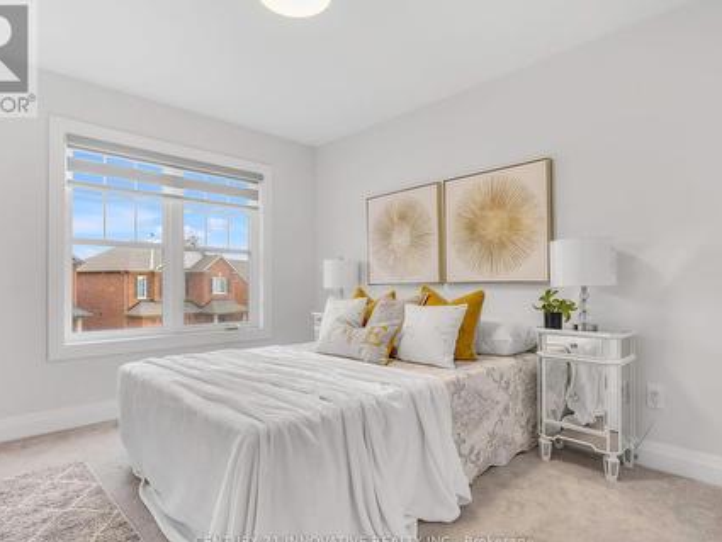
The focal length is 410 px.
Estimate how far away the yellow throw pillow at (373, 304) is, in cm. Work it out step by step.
Edge pixels: (352, 297), (396, 297)
True span ≈ 33.1 cm
Span in the image = 396 - 352 = 44 px
Distance from the camera = focal length × true span / span in the image = 410 × 33.1 / 44 = 308.4 cm
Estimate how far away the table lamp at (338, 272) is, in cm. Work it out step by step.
Edge pixels: (322, 273), (358, 273)
True span ≈ 35.5 cm
Span in the image = 358 - 322 = 36 px
Distance from the camera = focal length × true span / span in the image = 410 × 35.5 / 36 = 404.3 cm
